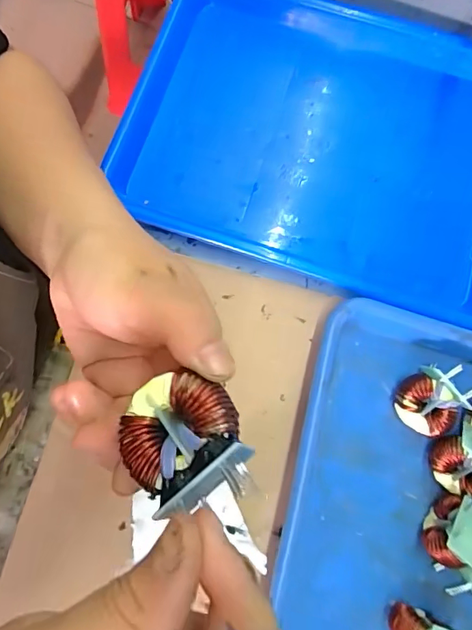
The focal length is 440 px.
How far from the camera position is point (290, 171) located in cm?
37.1

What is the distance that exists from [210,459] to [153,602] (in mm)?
39

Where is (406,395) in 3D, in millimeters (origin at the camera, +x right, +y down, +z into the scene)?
(119, 51, 339)

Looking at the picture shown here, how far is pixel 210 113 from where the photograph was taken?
38.4 cm

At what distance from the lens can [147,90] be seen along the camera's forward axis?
0.38m

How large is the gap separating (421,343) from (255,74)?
276 millimetres

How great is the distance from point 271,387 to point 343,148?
0.22 metres

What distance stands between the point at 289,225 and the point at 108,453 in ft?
0.82

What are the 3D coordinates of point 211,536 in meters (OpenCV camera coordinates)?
(-0.008, 0.060, 0.138)

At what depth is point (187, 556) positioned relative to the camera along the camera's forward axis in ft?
0.43

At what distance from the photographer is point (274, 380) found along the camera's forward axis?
1.160ft

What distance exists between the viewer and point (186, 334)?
0.16 meters

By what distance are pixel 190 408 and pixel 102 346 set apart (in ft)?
0.25

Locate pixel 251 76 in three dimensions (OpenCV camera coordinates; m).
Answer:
(0.013, -0.229, 0.387)

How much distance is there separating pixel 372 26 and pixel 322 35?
0.143 feet

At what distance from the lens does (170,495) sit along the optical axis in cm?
14.9

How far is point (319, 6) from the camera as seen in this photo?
361 millimetres

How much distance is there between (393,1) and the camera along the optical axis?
0.36m
